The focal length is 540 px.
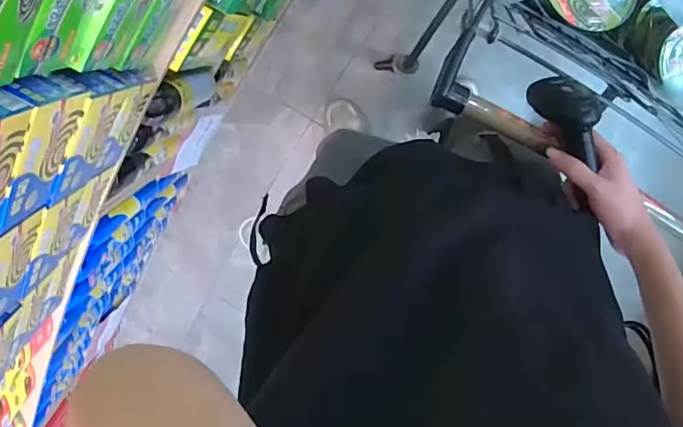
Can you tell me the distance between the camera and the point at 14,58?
388 mm

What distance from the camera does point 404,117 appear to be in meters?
1.463

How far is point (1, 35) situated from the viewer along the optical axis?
34.9 centimetres

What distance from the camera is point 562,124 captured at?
1.750 feet

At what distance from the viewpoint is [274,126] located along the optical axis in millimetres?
1474

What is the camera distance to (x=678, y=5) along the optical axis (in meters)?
0.643

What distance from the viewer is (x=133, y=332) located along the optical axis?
1.662 m

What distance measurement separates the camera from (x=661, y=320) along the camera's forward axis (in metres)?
0.418
